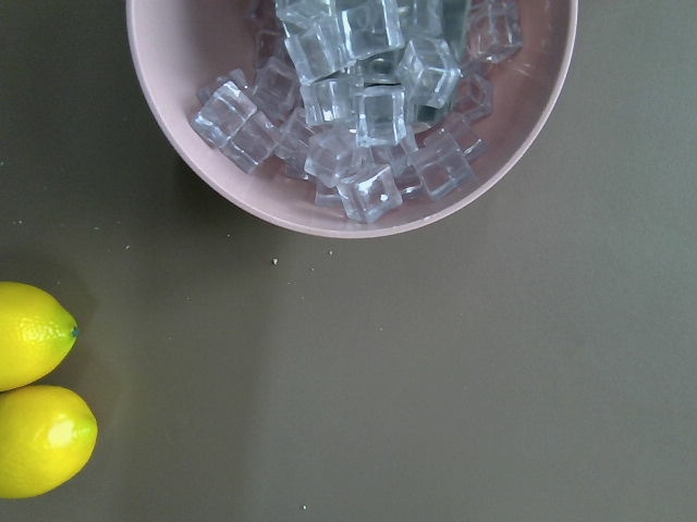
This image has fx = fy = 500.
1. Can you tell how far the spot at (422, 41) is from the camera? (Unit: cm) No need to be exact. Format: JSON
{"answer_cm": 23}
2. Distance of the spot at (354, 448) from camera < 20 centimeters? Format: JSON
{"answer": false}
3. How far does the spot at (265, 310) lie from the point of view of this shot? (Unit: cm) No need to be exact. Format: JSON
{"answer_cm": 34}
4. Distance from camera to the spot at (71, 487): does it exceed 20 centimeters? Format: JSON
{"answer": true}
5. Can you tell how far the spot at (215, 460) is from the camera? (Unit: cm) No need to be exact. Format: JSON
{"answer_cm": 36}
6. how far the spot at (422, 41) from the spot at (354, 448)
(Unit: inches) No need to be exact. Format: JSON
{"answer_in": 10}
